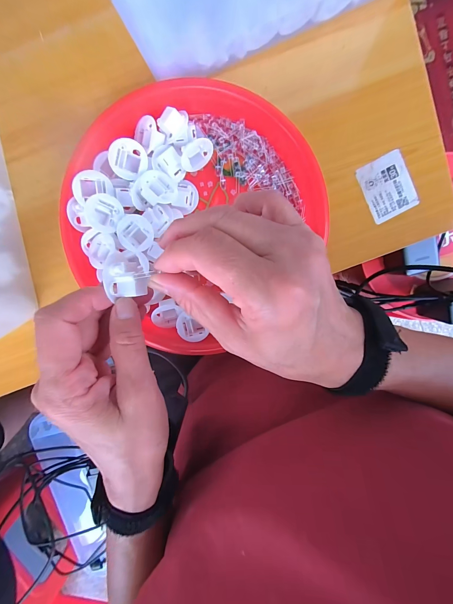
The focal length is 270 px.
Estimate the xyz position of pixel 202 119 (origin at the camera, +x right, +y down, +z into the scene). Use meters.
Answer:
(-0.023, -0.174, 0.261)

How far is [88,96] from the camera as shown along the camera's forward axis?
285 mm

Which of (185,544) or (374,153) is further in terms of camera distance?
(374,153)

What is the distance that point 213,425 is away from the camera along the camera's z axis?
26.8cm

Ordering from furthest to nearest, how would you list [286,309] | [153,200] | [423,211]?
[423,211] > [153,200] > [286,309]

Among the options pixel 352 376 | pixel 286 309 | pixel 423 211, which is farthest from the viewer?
pixel 423 211

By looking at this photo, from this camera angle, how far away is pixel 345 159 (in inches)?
10.86

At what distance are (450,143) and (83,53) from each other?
894 mm

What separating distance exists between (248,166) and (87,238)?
168 millimetres

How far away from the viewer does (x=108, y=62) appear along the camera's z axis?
0.281 m

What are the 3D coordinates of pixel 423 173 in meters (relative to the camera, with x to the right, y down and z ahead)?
(0.198, -0.130, 0.276)

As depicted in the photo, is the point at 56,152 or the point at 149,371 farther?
the point at 56,152

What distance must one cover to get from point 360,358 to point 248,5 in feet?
0.900

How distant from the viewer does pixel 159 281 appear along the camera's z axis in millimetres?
157

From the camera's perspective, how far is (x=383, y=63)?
0.860 ft

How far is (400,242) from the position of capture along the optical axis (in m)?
0.281

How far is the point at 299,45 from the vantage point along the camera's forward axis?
26.7cm

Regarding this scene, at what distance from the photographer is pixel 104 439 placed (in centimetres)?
15.4

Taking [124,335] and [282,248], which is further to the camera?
[124,335]

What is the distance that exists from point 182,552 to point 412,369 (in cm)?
19.3

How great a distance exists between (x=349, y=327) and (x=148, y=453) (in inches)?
5.54

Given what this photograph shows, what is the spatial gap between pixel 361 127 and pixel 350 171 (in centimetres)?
4.2

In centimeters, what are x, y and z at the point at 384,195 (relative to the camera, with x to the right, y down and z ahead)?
(16.0, -10.8, 27.8)
